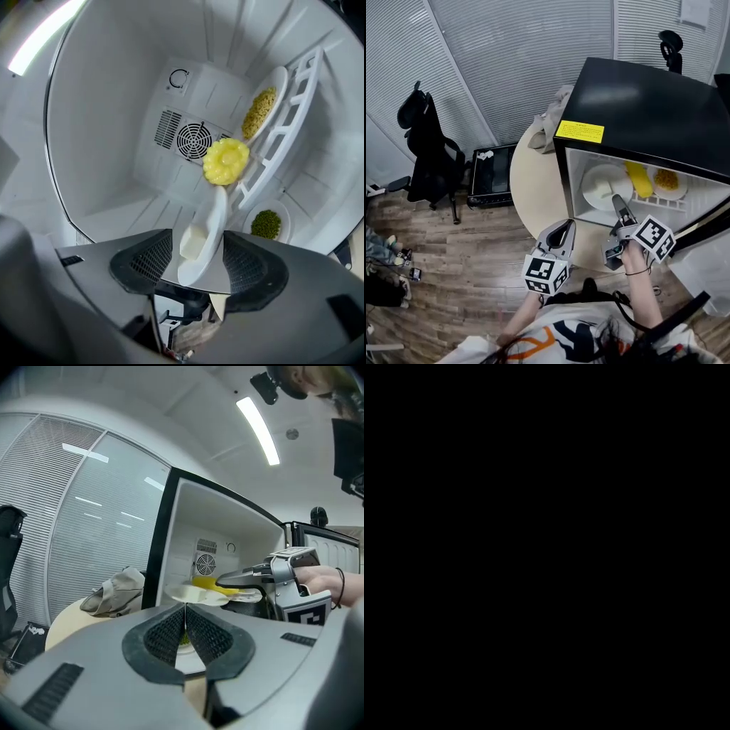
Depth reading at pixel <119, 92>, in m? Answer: 0.136m.
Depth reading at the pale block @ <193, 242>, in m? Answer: 0.126m.
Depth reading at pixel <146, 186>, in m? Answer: 0.313m.
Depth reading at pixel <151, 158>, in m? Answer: 0.284m.
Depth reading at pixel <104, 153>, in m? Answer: 0.181m.
